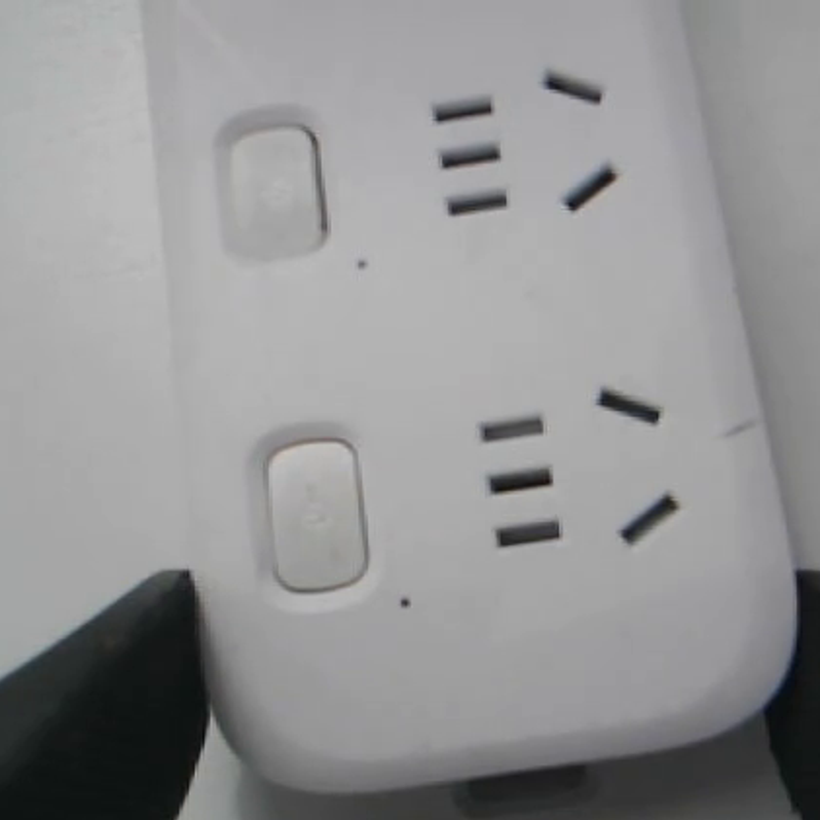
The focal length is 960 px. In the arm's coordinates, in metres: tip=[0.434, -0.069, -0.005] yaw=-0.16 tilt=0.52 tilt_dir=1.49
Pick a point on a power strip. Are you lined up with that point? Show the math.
Power strip: at (487, 550)
Where the gripper would land: (500, 679)
Gap right in the image: about -0.001 m
Gap up in the image: about 0.016 m
Image right, in the arm's axes = (cos(yaw), sin(yaw)) = (cos(-0.16), sin(-0.16)) = (0.987, -0.159)
Image up, in the arm's axes = (-sin(yaw), cos(yaw)) = (0.159, 0.987)
Move = gap right * image right + gap up * image up = -0.001 * (0.987, -0.159) + 0.016 * (0.159, 0.987) = (0.002, 0.016) m
New position = tip + move = (0.434, -0.069) + (0.002, 0.016) = (0.436, -0.053) m
Length of the move = sqrt(0.002^2 + 0.016^2) = 0.016 m
Lined up (within 0.02 m)? 0.016 < 0.02, so yes
